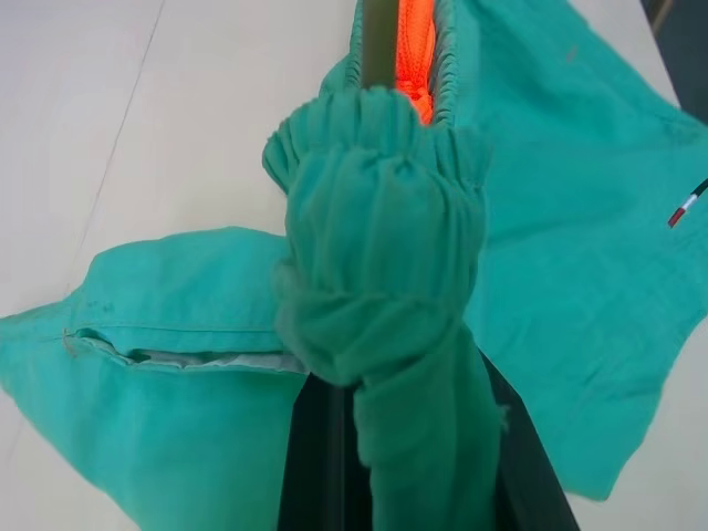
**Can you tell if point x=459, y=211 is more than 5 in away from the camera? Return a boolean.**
false

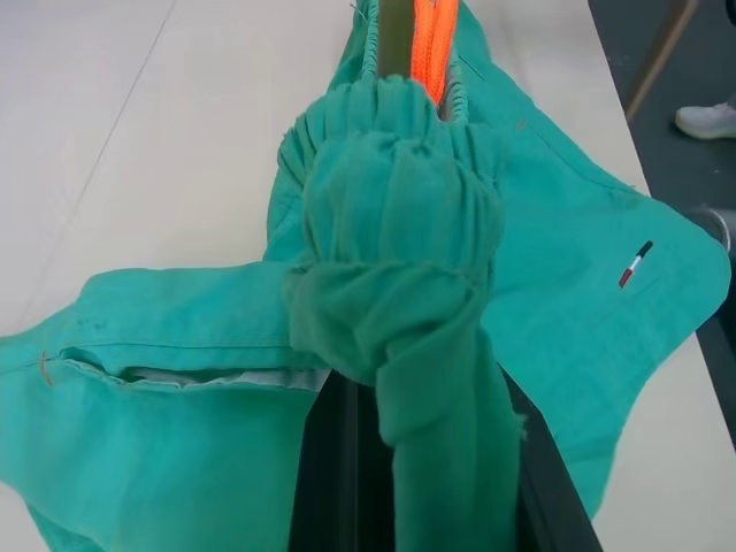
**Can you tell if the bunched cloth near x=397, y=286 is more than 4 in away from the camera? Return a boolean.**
false

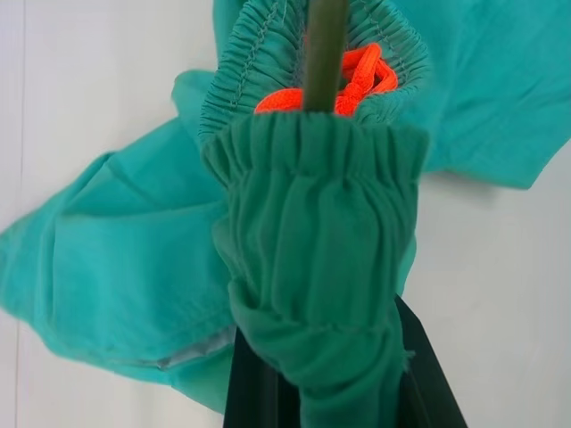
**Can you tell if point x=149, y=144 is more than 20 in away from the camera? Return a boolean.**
false

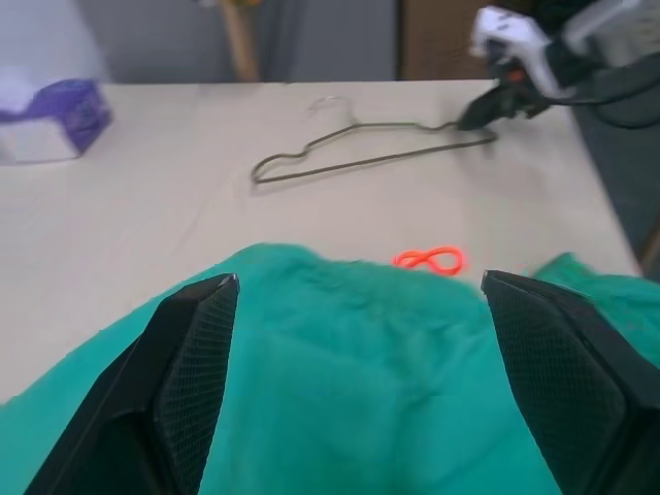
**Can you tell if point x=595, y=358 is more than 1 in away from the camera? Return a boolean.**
true

